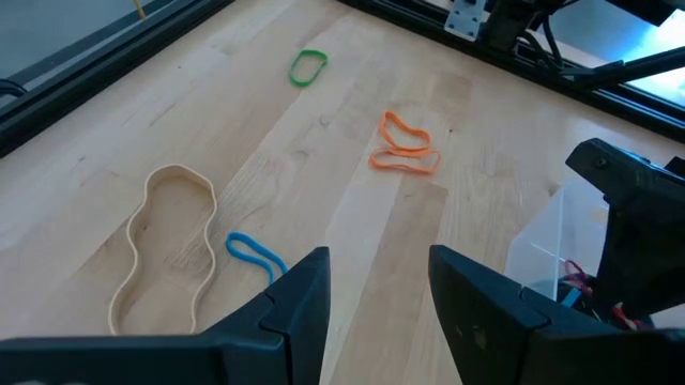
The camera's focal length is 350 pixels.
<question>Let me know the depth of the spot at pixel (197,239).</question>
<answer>26.9 centimetres</answer>
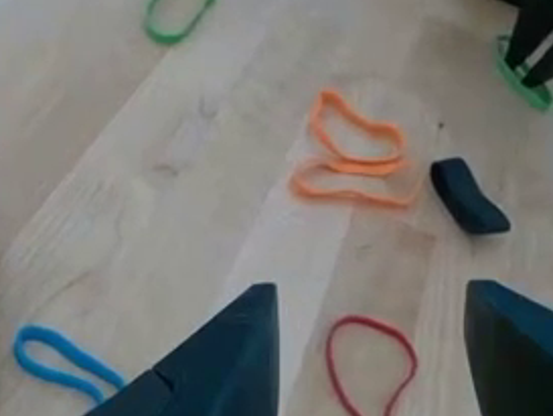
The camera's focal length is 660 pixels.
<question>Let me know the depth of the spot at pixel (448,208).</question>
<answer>37.7 centimetres</answer>
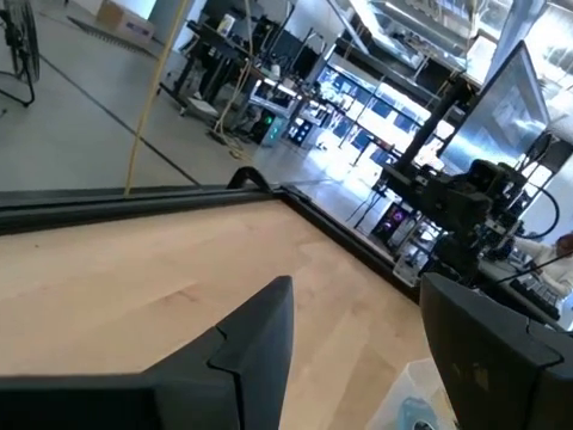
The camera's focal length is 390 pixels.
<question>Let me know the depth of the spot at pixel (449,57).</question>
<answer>465.3 centimetres</answer>
